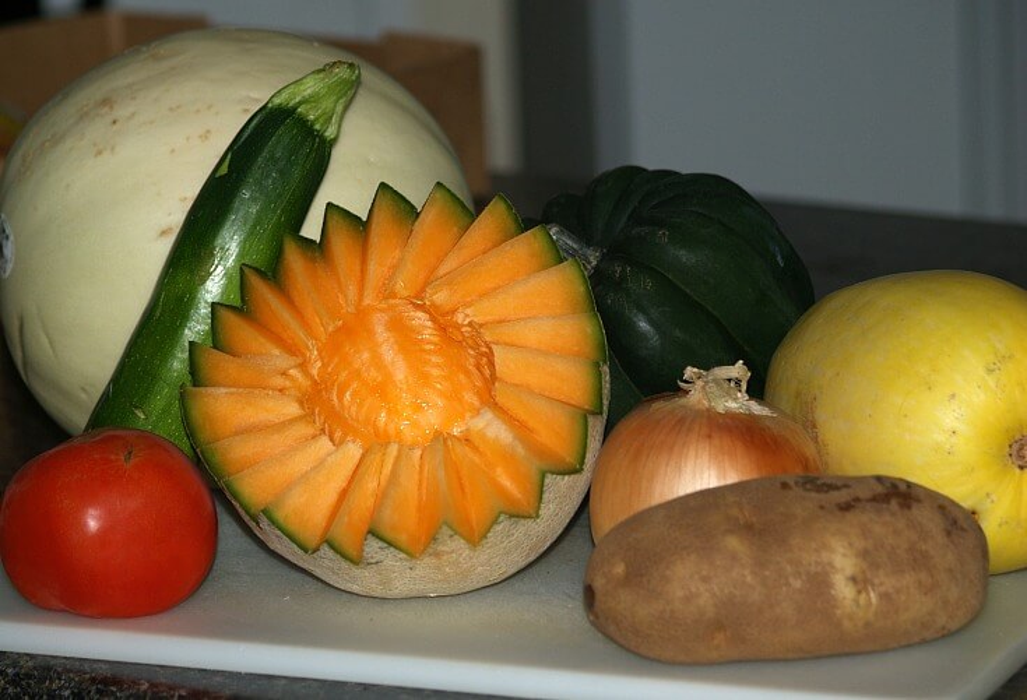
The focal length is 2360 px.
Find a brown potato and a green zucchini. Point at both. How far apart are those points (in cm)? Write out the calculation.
Brown potato: at (788, 572), depth ≈ 75.5 cm
Green zucchini: at (228, 243), depth ≈ 90.6 cm
Offset in the image plane ≈ 22.7 cm
Depth offset = 90.6 - 75.5 = 15.1 cm
Total distance = sqrt(offset in the image plane^2 + depth offset^2) = sqrt(22.7^2 + 15.1^2) = 27.3 cm
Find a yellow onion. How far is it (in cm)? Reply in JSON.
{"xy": [695, 446], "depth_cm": 81.2}
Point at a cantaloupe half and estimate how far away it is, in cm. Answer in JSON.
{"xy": [405, 398], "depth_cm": 81.4}
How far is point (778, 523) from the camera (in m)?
0.766
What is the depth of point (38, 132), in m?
1.011
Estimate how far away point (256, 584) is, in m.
0.854
